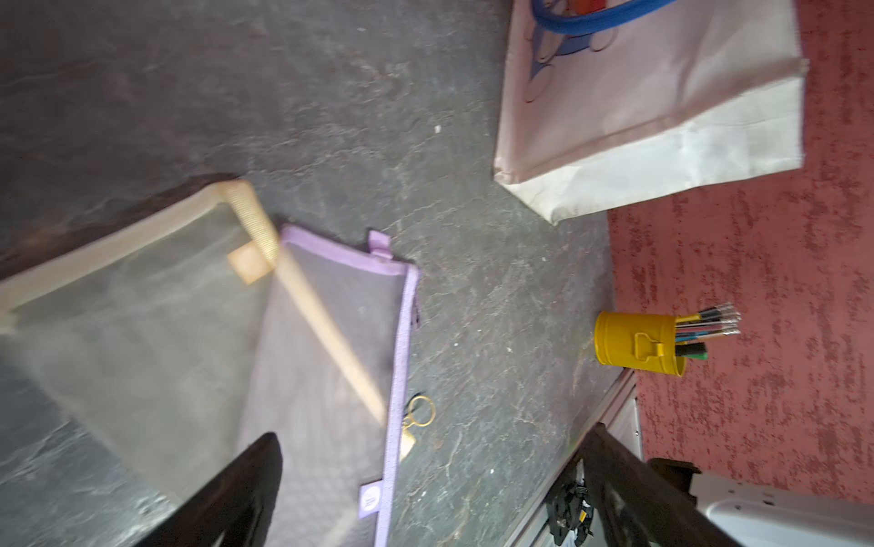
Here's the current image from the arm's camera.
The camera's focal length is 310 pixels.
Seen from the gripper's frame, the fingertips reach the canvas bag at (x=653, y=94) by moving 18.5 centimeters to the right, 9.6 centimeters up and 23.0 centimeters forward.
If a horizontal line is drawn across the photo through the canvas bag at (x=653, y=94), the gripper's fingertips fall below it.
